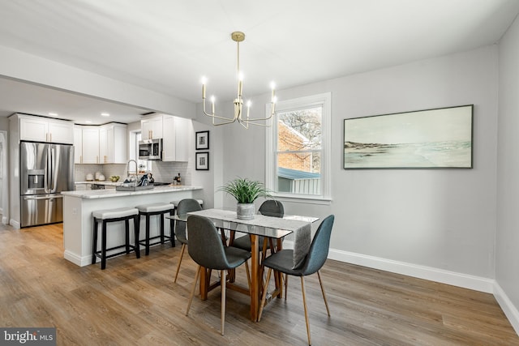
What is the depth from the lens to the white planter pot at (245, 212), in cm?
253.3
